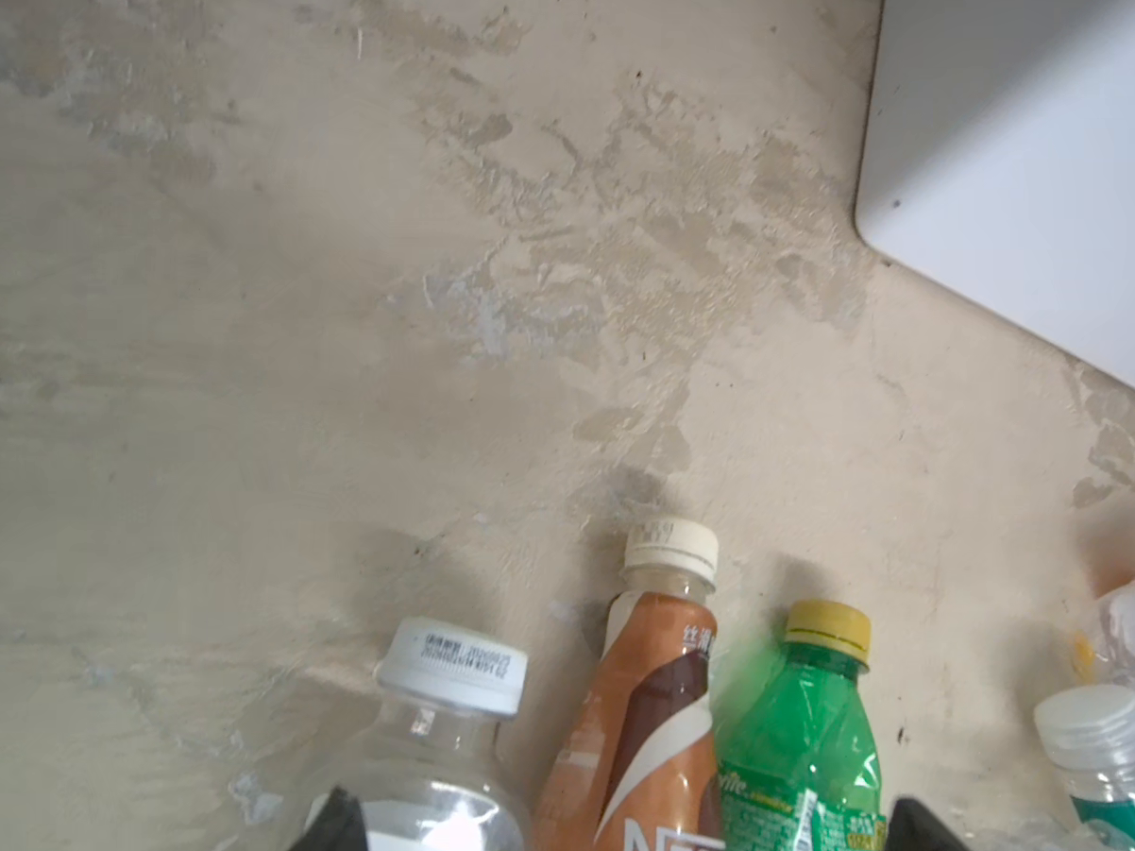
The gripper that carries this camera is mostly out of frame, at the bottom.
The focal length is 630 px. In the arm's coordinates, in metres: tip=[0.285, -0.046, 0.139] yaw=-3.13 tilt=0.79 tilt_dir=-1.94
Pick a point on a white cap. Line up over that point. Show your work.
White cap: pixel (444, 662)
Going straight down, the gripper lands at: (483, 728)
Error right in the picture ≈ -0.018 m
Error up in the picture ≈ 0.021 m
Picture right, in the arm's axes = (cos(yaw), sin(yaw)) = (cos(-3.13), sin(-3.13)) = (-1.000, -0.012)
Picture up, in the arm's axes = (-sin(yaw), cos(yaw)) = (0.012, -1.000)
Move = error right · picture right + error up · picture up = -0.018 · (-1.000, -0.012) + 0.021 · (0.012, -1.000) = (0.018, -0.021) m
Target = tip + move = (0.285, -0.046) + (0.018, -0.021) = (0.303, -0.067) m
Distance to move = √(0.018² + (-0.021)²) = 0.028 m
Already lined up (within 0.02 m)? 0.028 ≥ 0.02, so no
